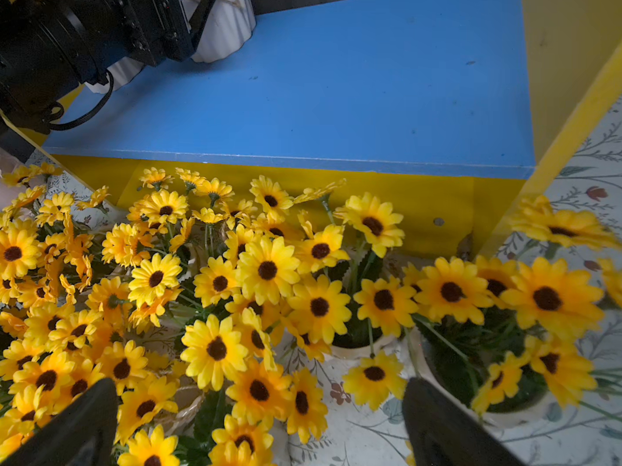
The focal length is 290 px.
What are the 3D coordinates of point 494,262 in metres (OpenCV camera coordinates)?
(0.108, 0.016, 0.198)

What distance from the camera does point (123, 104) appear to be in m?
0.32

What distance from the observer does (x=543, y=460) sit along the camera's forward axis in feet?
0.83

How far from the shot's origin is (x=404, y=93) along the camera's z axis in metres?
0.24

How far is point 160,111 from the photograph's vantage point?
11.91 inches

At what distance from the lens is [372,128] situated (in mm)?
235

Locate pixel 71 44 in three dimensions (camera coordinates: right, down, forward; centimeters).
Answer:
(-18.9, -13.9, 20.4)

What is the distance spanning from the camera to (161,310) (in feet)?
0.60

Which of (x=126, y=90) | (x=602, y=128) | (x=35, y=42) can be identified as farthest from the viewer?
(x=602, y=128)

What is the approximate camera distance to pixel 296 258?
18.2 centimetres

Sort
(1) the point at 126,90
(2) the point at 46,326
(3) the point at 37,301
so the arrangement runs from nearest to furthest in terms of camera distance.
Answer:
(2) the point at 46,326
(3) the point at 37,301
(1) the point at 126,90

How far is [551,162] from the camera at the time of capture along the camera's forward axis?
0.19m

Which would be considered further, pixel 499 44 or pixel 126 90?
pixel 126 90

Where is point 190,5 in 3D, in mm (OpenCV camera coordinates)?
(-116, -203, 263)

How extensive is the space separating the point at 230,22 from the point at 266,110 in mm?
118

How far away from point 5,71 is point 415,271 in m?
0.32

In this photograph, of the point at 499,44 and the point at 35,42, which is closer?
the point at 35,42

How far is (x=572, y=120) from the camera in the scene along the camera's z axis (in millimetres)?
169

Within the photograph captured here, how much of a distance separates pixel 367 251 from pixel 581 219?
10.0cm

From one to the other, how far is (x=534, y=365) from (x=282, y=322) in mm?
125

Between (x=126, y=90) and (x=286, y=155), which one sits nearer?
(x=286, y=155)

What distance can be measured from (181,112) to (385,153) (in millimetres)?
211

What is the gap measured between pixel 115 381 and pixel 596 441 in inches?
13.77
